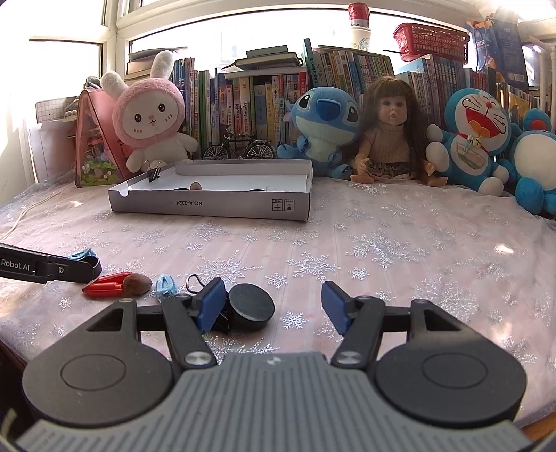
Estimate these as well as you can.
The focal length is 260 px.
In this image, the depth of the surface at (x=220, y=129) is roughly 63 cm.
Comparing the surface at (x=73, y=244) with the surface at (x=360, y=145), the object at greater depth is the surface at (x=360, y=145).
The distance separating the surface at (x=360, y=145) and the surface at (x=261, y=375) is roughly 51 cm.
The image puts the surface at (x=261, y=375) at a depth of 5 cm.
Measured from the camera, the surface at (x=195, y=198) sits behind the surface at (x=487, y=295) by 16 cm.
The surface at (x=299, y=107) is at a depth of 49 cm.
